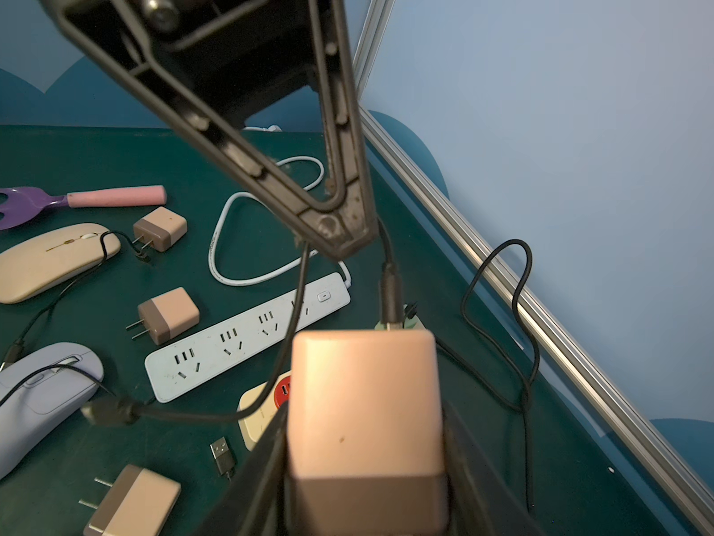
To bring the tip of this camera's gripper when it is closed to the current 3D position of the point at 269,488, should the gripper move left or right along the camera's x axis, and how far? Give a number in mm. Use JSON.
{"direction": "left", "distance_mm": 27}

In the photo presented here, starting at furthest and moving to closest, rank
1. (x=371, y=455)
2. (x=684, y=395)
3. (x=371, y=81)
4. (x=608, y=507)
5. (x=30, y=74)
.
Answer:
(x=371, y=81) > (x=30, y=74) > (x=608, y=507) > (x=684, y=395) > (x=371, y=455)

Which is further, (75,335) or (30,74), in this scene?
(30,74)

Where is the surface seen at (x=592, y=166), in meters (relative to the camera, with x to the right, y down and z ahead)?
(0.321, -0.129, 0.399)

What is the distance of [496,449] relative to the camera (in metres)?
0.399

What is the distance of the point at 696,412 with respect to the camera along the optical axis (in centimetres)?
37.0

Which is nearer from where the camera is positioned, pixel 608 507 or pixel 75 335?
pixel 75 335

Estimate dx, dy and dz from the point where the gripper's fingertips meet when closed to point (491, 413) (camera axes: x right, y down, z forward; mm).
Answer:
(184, 143, 331)

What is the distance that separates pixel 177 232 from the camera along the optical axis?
0.402 m

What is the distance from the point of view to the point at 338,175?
0.092 m

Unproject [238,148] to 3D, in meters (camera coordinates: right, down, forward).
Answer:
(-0.035, -0.033, 0.087)

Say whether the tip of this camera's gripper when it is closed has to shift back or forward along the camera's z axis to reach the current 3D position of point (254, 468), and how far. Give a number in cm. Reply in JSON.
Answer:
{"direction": "back", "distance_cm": 2.1}

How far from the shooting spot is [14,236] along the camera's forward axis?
34.8 centimetres

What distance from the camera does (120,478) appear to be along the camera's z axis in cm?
24.3

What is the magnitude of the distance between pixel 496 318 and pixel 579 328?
0.412 feet

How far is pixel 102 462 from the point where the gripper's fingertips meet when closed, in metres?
0.293

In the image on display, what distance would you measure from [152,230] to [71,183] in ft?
0.521

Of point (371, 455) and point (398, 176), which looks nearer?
point (371, 455)

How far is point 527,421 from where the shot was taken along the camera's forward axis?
0.435 m

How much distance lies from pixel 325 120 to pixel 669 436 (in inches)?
22.43

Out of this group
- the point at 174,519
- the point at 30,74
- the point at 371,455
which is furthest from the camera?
the point at 30,74

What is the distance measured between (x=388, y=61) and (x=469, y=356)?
594mm

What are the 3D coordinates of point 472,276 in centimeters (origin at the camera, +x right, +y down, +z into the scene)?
(21.8, 1.3, 56.2)

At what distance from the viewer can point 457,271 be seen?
0.597 m

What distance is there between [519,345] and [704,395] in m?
0.210

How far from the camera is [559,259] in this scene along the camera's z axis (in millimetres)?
455

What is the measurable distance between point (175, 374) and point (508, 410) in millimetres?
430
